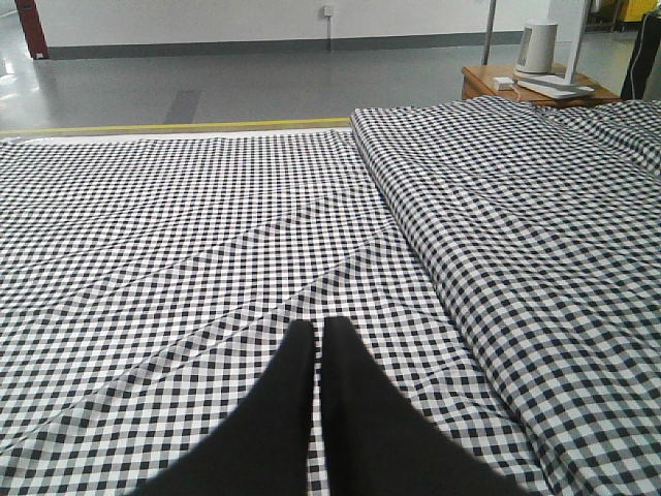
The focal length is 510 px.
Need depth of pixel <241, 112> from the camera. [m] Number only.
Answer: 3.29
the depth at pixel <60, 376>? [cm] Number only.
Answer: 68
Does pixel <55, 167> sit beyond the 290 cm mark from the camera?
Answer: nope
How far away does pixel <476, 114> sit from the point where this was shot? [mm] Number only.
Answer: 1306
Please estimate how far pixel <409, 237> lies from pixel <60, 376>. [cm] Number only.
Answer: 59
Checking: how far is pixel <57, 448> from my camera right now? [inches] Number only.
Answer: 23
